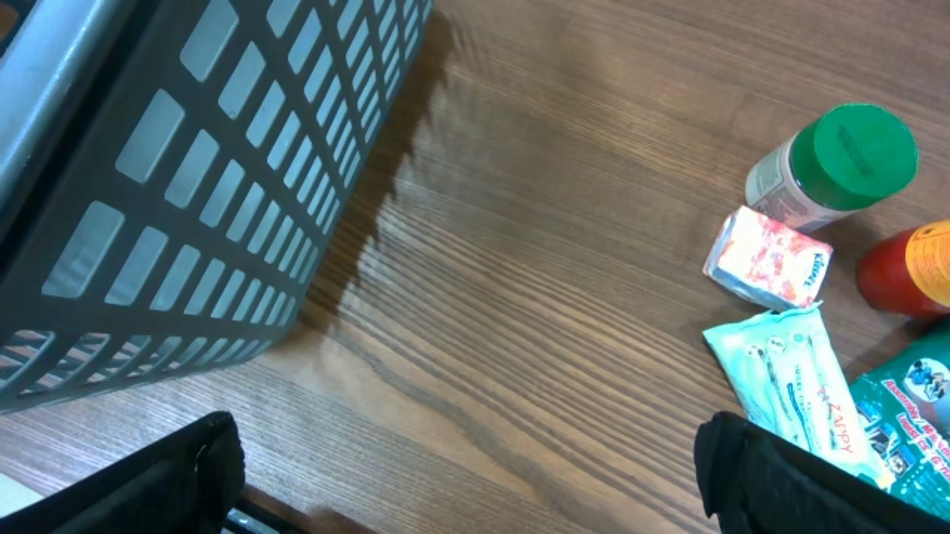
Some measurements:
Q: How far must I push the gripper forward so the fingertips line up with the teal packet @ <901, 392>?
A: Estimated 19.0 centimetres.
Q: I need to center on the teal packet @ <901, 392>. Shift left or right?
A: Hmm, right.
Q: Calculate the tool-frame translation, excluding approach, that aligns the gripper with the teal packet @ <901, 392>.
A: Move the gripper 29.6 centimetres right and 15.1 centimetres down.
